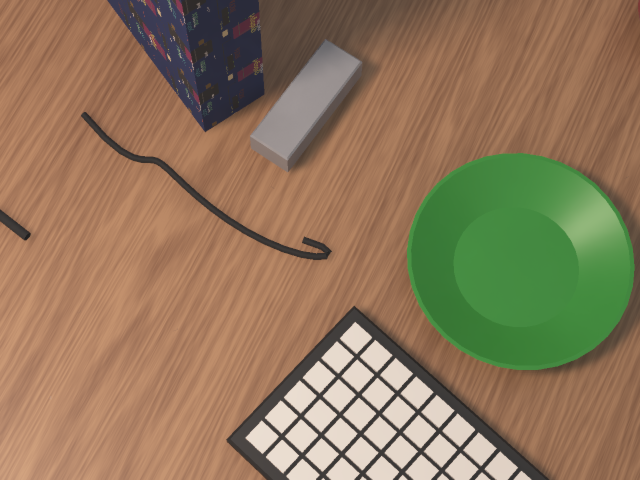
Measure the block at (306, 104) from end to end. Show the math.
Physical size ~ 10.0 cm
Opposite edges: (266, 157), (346, 52)
Size in the image = sqrt((346 - 266)**2 + (157 - 52)**2) = 132 px
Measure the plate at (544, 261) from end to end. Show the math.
Physical size ~ 16.1 cm
Opposite edges: (407, 261), (633, 261)
Size in the image = 633 - 407 = 226 px
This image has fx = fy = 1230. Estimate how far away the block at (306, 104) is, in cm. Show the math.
Depth = focal length * physical size / size in the image = 1230 * 10.0 / 132 = 93.2 cm
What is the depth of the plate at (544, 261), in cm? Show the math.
Depth = focal length * physical size / size in the image = 1230 * 16.1 / 226 = 87.6 cm
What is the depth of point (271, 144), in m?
0.897
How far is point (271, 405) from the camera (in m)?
0.849
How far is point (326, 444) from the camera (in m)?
0.838
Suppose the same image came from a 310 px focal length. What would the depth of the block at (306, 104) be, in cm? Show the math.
Depth = focal length * physical size / size in the image = 310 * 10.0 / 132 = 23.5 cm
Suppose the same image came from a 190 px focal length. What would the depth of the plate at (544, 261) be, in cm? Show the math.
Depth = focal length * physical size / size in the image = 190 * 16.1 / 226 = 13.5 cm
